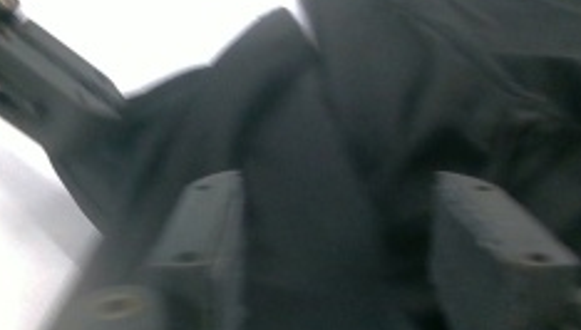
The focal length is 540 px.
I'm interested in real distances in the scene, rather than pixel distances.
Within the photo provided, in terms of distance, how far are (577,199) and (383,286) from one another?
77mm

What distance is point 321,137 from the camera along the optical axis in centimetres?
20.6

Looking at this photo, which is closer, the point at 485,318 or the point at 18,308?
the point at 485,318

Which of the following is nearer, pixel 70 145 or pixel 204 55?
pixel 70 145

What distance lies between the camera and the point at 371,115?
228 millimetres

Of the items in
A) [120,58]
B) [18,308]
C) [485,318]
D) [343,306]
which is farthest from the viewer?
[120,58]

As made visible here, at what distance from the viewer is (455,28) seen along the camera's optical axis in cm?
25.0

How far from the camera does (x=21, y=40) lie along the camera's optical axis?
170mm

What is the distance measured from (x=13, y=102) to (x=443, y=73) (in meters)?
0.160

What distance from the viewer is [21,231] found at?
199 mm

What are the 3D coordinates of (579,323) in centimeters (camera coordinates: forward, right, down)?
(6.6, 3.6, 2.0)

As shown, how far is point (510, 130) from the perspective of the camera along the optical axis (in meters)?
0.201

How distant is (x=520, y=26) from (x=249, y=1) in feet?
0.466

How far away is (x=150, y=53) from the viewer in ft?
0.872

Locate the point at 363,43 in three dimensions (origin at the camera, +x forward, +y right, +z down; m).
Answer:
(0.249, 0.034, -0.056)

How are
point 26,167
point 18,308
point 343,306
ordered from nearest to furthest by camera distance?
point 343,306
point 18,308
point 26,167

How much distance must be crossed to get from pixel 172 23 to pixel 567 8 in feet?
0.686

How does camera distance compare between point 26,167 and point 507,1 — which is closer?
point 26,167

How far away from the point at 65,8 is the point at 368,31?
0.532 feet

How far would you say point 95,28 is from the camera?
0.912ft

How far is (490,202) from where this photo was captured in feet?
0.289

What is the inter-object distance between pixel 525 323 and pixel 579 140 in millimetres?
154

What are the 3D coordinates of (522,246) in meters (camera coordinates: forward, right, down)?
(0.074, 0.032, 0.011)
